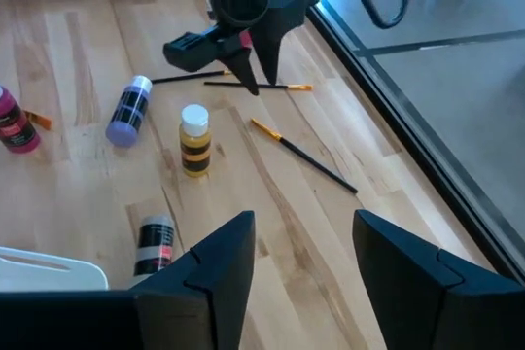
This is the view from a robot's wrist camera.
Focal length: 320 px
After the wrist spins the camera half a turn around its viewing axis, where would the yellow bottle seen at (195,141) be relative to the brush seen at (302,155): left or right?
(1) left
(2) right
(2) right
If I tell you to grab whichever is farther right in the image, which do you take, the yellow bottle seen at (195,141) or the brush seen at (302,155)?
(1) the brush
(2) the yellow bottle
(1) the brush
